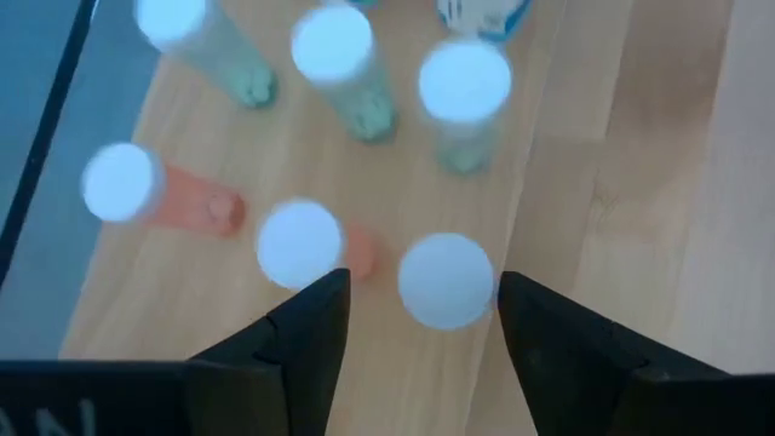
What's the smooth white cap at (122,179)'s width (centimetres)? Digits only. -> 2.7
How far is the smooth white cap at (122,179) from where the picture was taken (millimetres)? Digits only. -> 127
